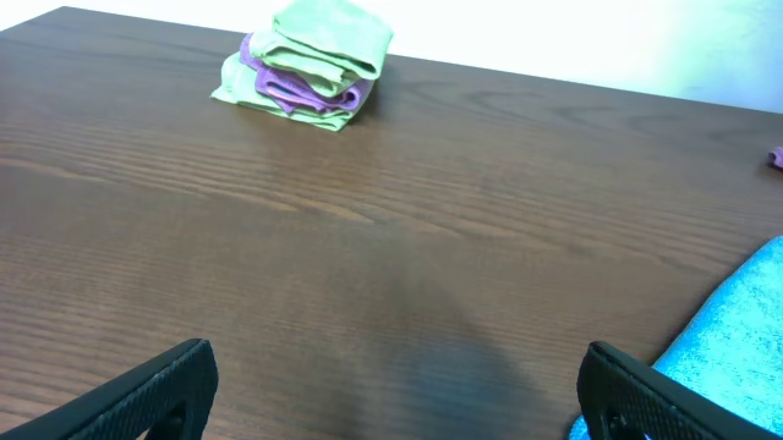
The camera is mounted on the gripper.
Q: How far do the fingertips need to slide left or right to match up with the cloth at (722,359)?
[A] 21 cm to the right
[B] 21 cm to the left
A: A
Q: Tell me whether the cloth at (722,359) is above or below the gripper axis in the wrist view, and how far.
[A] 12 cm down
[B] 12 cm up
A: A
